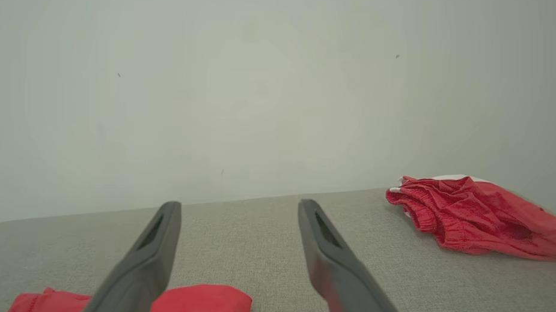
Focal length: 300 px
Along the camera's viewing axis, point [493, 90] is 626 mm out.
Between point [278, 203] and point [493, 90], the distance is 492 mm.
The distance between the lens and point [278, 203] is 478 mm.
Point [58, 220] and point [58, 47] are 376 mm apart.
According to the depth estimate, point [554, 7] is 587 mm from the camera.
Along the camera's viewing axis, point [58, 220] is 485 mm out.
